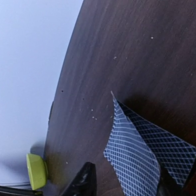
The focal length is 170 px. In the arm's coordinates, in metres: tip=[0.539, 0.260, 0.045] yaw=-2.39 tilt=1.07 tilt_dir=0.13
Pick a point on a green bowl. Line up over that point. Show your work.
Green bowl: pixel (36, 170)
Going straight down, the gripper lands at: (142, 163)
Offset right in the image ≈ -0.369 m
Offset up in the image ≈ -0.143 m
Image right, in the arm's axes = (cos(yaw), sin(yaw)) = (cos(-2.39), sin(-2.39)) = (-0.731, -0.683)
Image up, in the arm's axes = (-sin(yaw), cos(yaw)) = (0.683, -0.731)
Move = offset right × image right + offset up × image up = -0.369 × (-0.731, -0.683) + (-0.143) × (0.683, -0.731) = (0.172, 0.357) m
New position = tip + move = (0.539, 0.260) + (0.172, 0.357) = (0.711, 0.617) m
Length of the move = √(0.172² + 0.357²) = 0.396 m
Lined up before moving (within 0.02 m)? 0.396 ≥ 0.02, so no
